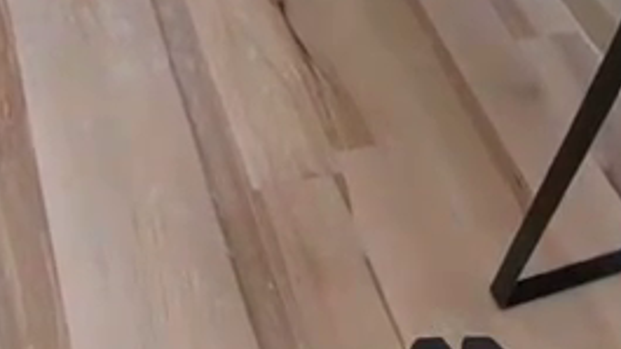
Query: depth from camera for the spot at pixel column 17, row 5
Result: Around 42 cm.
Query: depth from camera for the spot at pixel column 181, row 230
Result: Around 34 cm.
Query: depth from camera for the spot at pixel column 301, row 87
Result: Around 40 cm.
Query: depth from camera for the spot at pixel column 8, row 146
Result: Around 36 cm.
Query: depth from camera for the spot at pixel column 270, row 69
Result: Around 41 cm.
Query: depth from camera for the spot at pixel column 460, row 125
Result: Around 40 cm.
